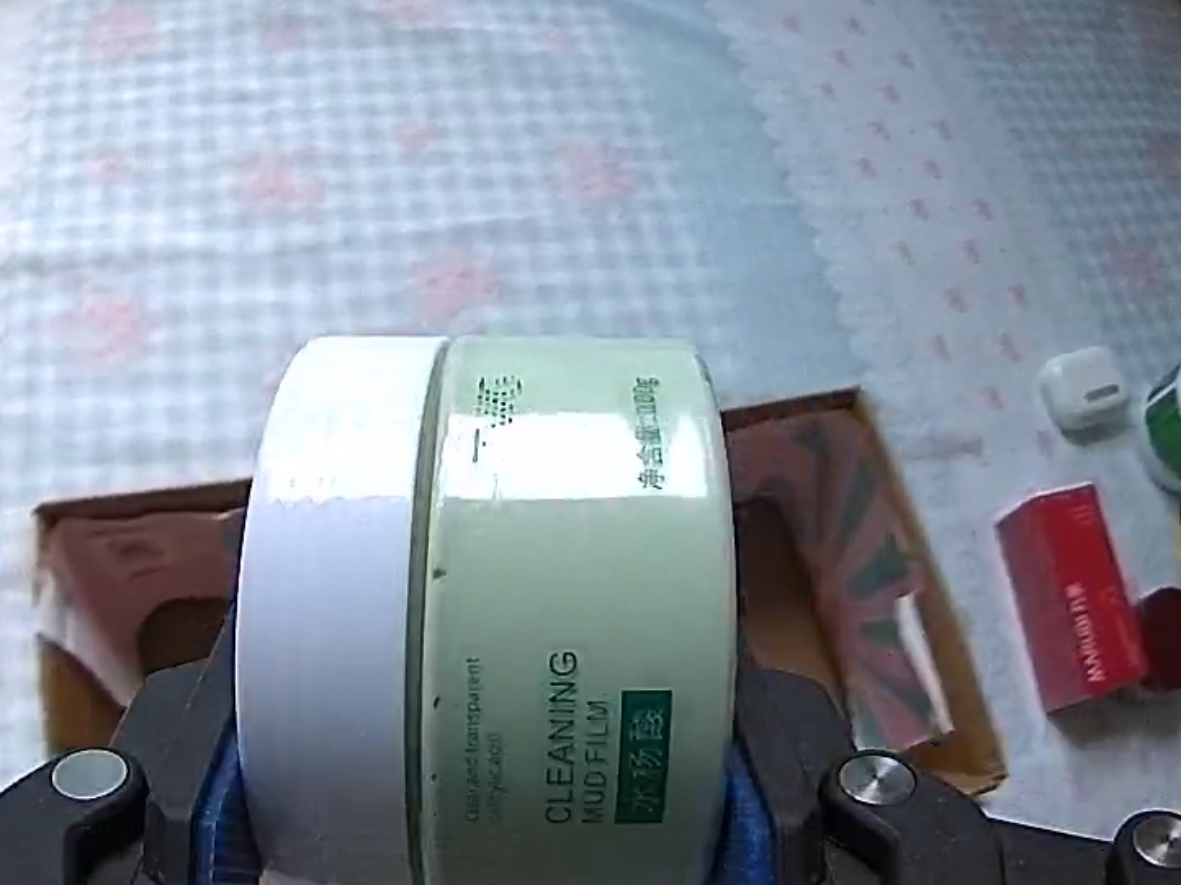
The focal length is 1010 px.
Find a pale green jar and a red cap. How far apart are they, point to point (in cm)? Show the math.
Pale green jar: at (486, 624), depth ≈ 8.5 cm
Red cap: at (1172, 638), depth ≈ 39.8 cm
Gap across the image ≈ 35.7 cm
Depth gap = 39.8 - 8.5 = 31.3 cm
Distance = √(gap across the image² + depth gap²) = √(35.7² + 31.3²) = 47.5 cm
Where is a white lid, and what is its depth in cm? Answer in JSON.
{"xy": [1176, 419], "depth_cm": 45.5}
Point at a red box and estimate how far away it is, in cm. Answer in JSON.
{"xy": [1073, 584], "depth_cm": 40.9}
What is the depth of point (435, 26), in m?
0.582
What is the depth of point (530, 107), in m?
0.560
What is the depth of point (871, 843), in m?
0.072
